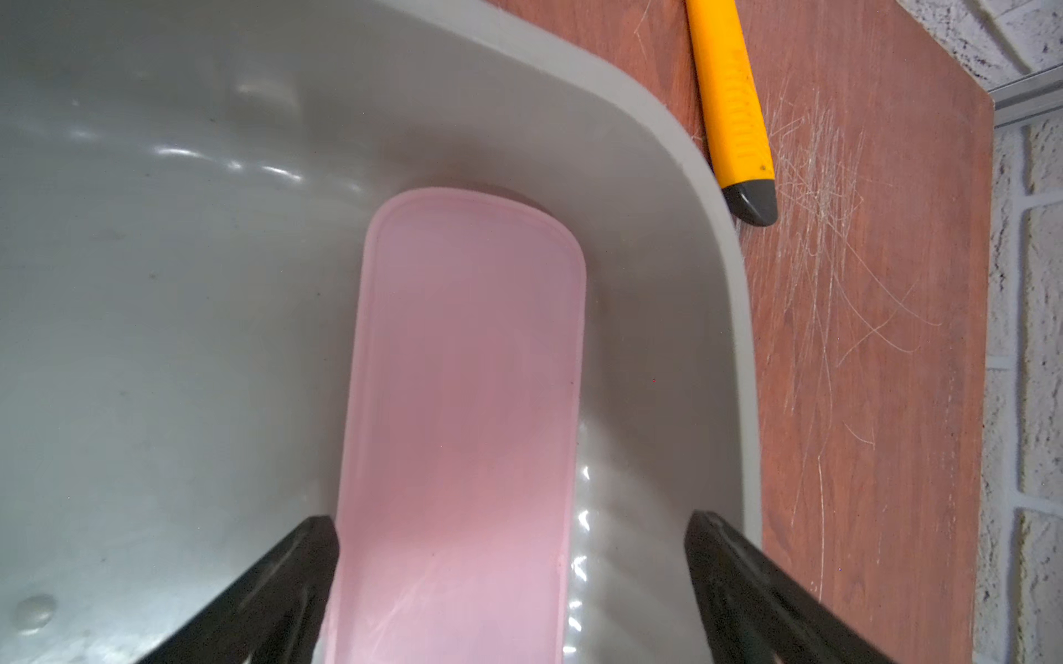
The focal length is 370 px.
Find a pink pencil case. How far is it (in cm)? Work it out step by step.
Location: (459, 403)
Opposite edges: (346, 423), (576, 438)
Span in the image = sqrt((576 - 346)^2 + (438 - 423)^2) = 230 px
Real span: about 8.1 cm
Depth = focal length * real span / span in the image = 370 * 8.1 / 230 = 13.0 cm
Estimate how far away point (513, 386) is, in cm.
13.3
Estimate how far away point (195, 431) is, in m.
0.097
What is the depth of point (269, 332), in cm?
10.3
